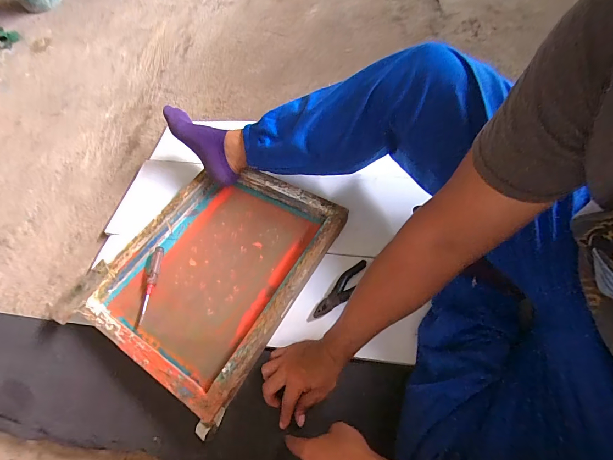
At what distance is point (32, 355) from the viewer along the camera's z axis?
1.889 feet

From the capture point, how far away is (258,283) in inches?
25.04

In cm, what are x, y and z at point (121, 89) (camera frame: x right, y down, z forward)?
(-59.3, -44.8, 101.0)

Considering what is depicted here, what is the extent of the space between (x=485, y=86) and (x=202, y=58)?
33.73 inches

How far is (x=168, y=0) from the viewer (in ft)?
3.938

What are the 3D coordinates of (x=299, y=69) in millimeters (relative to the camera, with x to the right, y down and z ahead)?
(-25, -490, 995)

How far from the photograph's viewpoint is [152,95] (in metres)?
0.968

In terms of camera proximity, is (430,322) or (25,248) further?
(25,248)

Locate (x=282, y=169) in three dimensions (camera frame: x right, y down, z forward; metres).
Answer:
(-0.054, -0.129, 0.695)

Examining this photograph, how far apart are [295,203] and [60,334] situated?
20.97 inches

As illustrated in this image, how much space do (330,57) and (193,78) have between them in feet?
1.423

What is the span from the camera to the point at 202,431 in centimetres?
49.7

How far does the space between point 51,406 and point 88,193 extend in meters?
0.487

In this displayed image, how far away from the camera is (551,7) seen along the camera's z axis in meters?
1.075

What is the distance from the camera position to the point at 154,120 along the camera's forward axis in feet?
2.983

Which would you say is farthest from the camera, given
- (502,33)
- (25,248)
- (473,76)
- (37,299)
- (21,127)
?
(502,33)

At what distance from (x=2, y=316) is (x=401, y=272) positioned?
75.2cm

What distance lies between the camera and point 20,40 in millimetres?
1156

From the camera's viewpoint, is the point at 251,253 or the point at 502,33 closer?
the point at 251,253

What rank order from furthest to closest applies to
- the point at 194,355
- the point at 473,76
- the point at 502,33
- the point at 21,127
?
the point at 502,33 > the point at 21,127 > the point at 194,355 > the point at 473,76

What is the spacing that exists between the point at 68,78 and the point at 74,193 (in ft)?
1.774

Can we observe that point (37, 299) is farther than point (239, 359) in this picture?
Yes

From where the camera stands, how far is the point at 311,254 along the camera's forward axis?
0.619 metres
